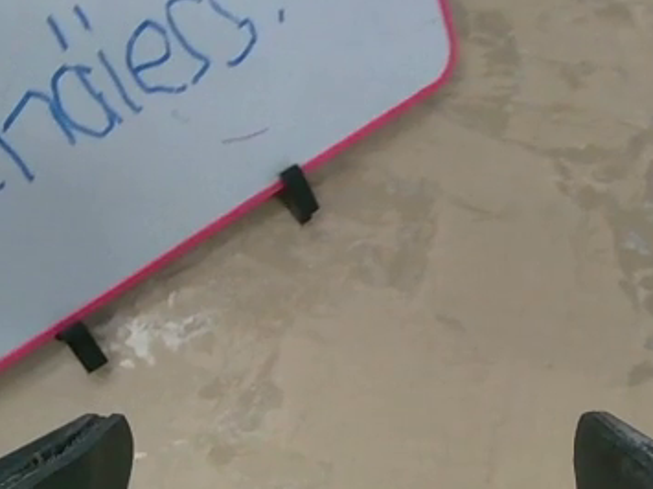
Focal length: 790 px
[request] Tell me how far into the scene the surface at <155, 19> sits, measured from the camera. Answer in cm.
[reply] 41.2cm
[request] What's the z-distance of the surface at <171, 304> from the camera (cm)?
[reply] 47.8cm
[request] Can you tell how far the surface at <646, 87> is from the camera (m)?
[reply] 0.571m
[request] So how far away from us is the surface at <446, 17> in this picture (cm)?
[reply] 50.0cm
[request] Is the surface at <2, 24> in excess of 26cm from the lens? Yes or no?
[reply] yes
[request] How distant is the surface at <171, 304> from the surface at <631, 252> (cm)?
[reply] 30.3cm
